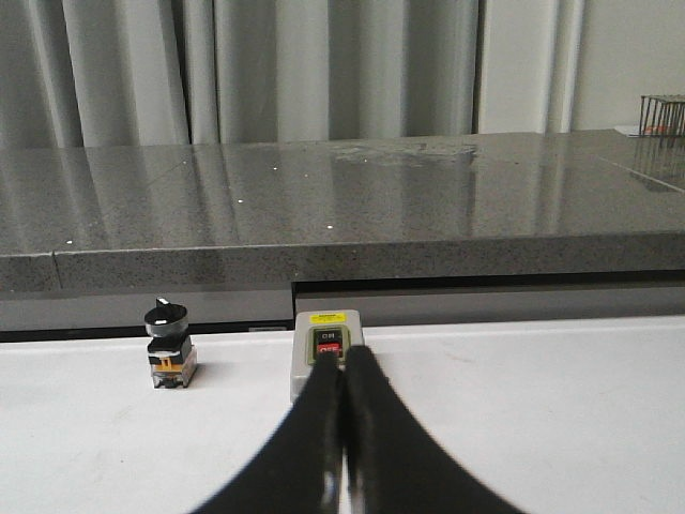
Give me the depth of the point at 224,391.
Maybe 45.3 cm.
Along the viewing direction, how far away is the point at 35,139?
Around 111.7 cm.
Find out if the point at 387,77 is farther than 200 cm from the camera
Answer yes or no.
no
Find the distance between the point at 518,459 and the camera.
I'd estimate 37.0 cm.
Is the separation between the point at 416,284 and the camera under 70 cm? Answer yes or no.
yes
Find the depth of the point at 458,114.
Its depth is about 111.8 cm.
